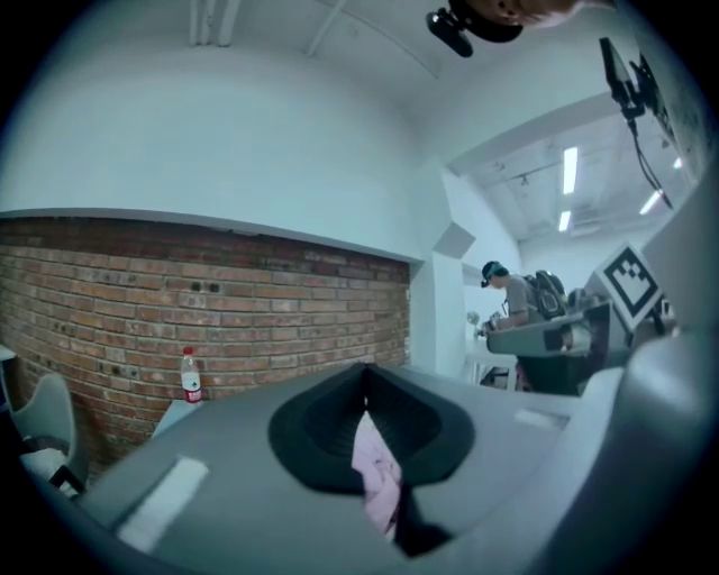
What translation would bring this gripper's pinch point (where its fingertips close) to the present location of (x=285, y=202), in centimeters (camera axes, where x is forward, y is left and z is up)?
(48.1, 29.8, 35.2)

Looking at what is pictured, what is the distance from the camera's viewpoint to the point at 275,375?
609 millimetres

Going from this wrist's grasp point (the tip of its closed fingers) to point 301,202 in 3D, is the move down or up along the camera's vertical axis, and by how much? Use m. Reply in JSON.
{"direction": "up", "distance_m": 0.365}

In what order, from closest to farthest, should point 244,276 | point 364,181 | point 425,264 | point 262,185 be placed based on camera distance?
point 262,185
point 244,276
point 364,181
point 425,264

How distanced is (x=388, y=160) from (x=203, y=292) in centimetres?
124.7

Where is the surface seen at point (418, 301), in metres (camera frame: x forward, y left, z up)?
(1.071, -0.377, -0.144)

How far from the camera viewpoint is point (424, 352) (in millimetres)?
984

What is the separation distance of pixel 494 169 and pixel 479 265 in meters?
1.76

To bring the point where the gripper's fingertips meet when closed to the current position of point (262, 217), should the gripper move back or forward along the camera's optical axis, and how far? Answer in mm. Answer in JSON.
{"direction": "forward", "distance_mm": 427}

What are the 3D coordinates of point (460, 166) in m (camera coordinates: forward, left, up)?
(1.032, -0.749, 0.856)

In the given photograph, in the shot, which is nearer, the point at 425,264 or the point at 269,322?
the point at 269,322

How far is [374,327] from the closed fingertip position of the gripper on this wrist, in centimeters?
85.0

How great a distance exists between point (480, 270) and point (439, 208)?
1.07m

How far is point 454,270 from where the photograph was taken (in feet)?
3.74

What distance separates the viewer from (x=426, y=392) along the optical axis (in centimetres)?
5.7

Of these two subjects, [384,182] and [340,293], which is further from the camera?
[384,182]

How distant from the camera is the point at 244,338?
56.6 centimetres

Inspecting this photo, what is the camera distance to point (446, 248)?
41.56 inches

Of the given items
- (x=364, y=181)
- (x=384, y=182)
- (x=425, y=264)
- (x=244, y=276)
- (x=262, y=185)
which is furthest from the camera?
(x=425, y=264)

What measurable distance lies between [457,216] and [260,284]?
3.793 feet

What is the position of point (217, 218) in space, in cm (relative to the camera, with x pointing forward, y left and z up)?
(45.4, 48.7, 20.8)

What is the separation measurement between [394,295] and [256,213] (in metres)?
0.85

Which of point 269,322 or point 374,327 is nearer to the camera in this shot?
point 269,322

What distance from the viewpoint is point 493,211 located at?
2611 millimetres

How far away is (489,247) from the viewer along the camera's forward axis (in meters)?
1.96

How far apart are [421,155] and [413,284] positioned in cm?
110.7

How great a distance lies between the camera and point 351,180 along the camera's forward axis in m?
0.79
